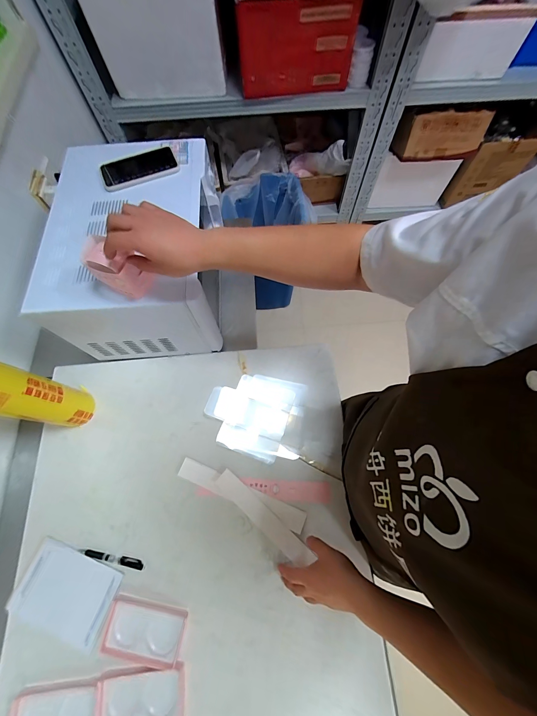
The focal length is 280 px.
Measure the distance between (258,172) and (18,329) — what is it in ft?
4.60

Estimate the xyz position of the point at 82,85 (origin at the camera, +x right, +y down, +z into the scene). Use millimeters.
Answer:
(-675, -986, 1018)

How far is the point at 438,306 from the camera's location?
0.25 m

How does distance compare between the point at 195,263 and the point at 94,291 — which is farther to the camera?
the point at 94,291

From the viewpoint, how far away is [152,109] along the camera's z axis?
1.16 metres

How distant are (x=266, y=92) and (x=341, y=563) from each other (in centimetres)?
150.0

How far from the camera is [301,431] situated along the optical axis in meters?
0.66

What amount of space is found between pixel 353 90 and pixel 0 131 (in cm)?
117.6

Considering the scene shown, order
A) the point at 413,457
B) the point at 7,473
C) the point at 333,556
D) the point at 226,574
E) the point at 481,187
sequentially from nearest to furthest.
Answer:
the point at 413,457 < the point at 333,556 < the point at 226,574 < the point at 7,473 < the point at 481,187

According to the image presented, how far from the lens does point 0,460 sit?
701 millimetres

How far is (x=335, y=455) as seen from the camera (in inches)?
25.02

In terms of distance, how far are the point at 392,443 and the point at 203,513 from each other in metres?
0.46

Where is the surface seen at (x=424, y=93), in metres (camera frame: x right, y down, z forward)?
(0.628, -1.064, 1.128)

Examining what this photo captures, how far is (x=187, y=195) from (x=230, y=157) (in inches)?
47.71

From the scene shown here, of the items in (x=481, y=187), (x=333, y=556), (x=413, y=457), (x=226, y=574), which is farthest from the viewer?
(x=481, y=187)

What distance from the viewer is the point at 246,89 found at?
42.38 inches

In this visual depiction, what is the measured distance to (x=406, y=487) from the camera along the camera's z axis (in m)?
0.31

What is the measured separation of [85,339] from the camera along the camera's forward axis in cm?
62.2

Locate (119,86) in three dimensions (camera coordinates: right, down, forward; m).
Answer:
(-0.588, -1.075, 1.112)

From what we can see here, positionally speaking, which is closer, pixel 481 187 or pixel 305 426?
pixel 305 426

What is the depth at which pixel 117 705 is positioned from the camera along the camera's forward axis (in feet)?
1.58

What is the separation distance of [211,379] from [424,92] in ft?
4.66

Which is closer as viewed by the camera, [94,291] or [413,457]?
[413,457]
